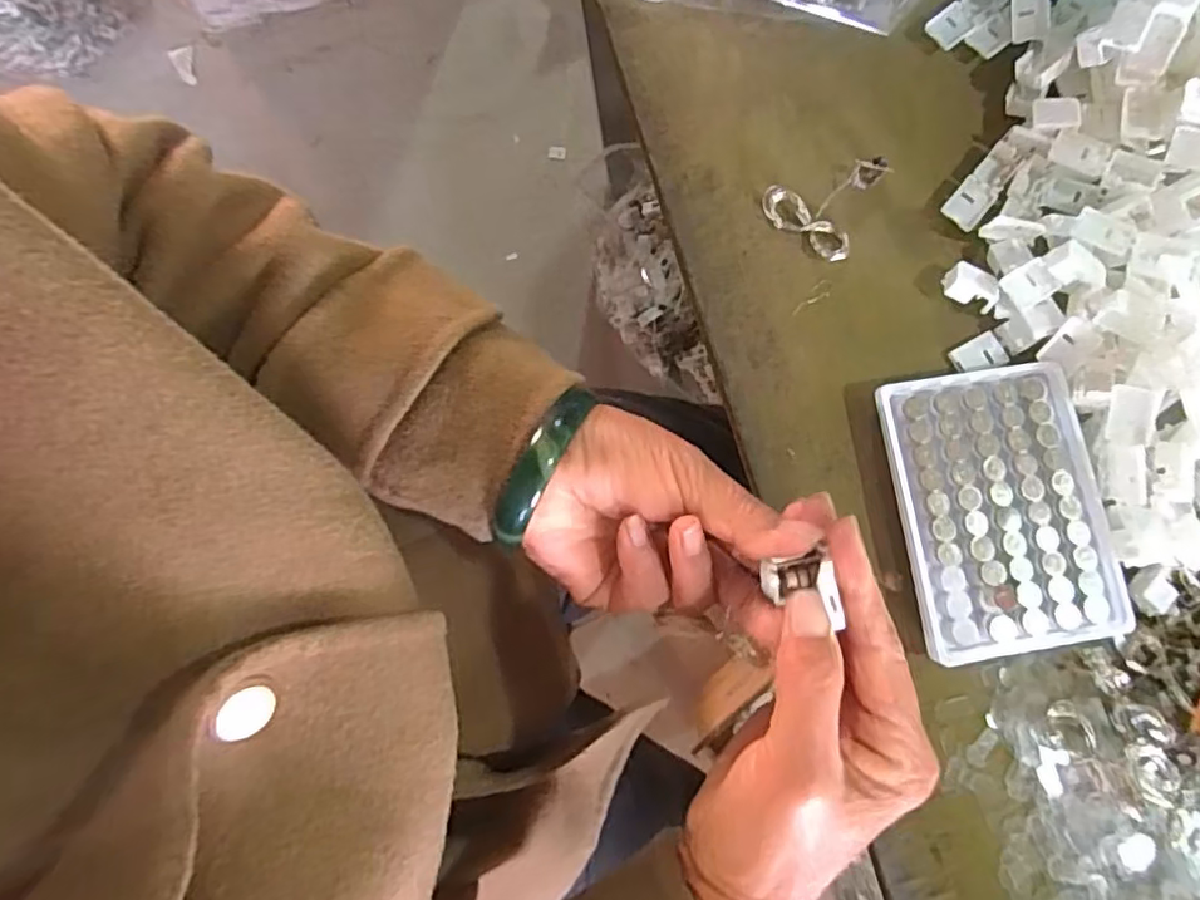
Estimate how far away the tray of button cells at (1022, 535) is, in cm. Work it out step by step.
Opposite edges: (976, 372), (1035, 653)
True size: about 13.6 cm
Apparent size = sqrt((1035 - 976)^2 + (653 - 372)^2) = 287 px
Focal length: about 720 px
Distance from the camera = focal length * true size / apparent size = 720 * 13.6 / 287 = 34.1 cm
